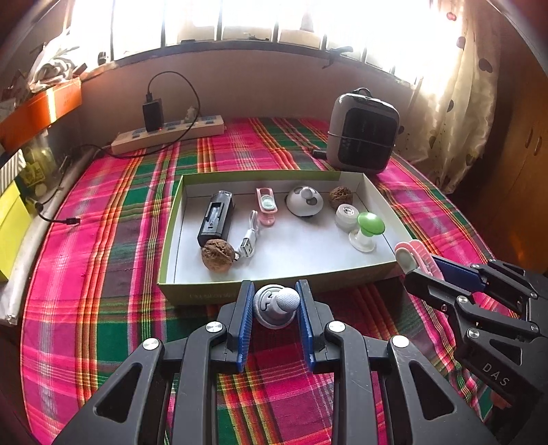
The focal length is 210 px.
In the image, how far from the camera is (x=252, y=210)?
22.3 cm

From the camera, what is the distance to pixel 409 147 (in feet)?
2.12

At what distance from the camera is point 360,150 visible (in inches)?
11.88

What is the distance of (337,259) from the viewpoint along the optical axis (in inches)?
8.20

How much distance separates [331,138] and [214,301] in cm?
29.0

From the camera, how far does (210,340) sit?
7.1 cm

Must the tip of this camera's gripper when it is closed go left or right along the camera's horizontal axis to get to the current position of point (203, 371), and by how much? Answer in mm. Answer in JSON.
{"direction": "left", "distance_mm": 23}

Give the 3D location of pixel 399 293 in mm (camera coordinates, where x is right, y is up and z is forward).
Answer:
(130, -63, 185)

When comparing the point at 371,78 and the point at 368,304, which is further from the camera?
the point at 371,78

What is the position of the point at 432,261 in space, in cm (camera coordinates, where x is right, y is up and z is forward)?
(11.9, -2.2, 12.5)

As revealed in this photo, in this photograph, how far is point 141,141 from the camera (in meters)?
0.34

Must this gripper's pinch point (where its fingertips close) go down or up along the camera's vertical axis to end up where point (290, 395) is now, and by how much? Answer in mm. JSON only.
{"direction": "down", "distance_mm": 83}

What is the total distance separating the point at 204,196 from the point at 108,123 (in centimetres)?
42.0

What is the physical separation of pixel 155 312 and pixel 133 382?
116mm

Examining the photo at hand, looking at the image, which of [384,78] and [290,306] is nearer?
[290,306]

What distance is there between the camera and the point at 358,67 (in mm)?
445

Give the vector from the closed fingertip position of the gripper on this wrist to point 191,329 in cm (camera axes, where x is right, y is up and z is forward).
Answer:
(-6.5, -4.3, 1.6)

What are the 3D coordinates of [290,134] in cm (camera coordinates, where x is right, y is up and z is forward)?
(3.7, 22.1, 43.7)

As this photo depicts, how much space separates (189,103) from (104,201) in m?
0.34

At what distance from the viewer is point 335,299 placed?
0.18m

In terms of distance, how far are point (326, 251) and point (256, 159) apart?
8.04 inches

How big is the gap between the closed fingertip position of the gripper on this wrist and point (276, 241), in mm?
89

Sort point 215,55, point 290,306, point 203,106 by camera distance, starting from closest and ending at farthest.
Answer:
point 290,306
point 215,55
point 203,106

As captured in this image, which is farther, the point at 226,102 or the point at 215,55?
the point at 226,102

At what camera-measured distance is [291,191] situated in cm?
25.1

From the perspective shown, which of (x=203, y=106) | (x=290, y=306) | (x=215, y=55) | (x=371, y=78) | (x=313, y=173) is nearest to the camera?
(x=290, y=306)

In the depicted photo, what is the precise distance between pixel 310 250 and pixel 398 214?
16.8cm
